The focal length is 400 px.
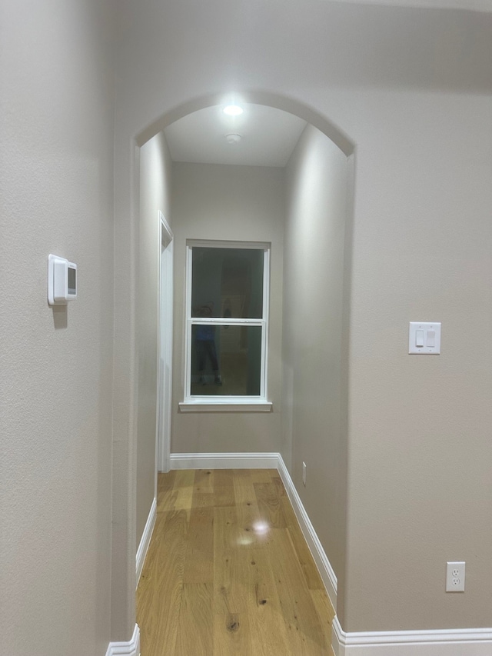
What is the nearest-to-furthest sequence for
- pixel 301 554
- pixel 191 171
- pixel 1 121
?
pixel 1 121 < pixel 301 554 < pixel 191 171

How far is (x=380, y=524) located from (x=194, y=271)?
256cm

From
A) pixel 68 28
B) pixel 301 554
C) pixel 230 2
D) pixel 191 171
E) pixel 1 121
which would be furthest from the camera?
pixel 191 171

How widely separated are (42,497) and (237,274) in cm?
284

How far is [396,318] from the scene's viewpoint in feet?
5.06

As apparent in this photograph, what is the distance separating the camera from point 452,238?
5.08ft

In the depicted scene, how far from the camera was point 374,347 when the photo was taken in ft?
5.04

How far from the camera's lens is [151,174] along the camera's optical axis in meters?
2.21

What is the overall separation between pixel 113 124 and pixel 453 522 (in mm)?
1965

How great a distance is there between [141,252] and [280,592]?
1784 millimetres

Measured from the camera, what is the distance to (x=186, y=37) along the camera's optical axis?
145 centimetres

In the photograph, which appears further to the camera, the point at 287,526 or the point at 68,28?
the point at 287,526

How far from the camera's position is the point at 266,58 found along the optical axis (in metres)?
1.46

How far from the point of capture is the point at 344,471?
1.56 m

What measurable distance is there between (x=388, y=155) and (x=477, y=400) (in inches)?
39.4

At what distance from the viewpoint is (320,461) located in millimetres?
2178

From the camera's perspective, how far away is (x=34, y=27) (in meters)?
0.82

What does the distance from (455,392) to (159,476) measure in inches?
98.2

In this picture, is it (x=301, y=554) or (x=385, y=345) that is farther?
(x=301, y=554)

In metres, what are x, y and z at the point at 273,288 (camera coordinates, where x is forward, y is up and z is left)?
(3.50, 0.34, -0.24)

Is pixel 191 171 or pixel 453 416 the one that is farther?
pixel 191 171

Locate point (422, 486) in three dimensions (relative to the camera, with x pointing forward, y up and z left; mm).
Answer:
(1562, -614, -685)

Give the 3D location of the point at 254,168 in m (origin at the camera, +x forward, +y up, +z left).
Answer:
(3.39, 1.35, -0.07)
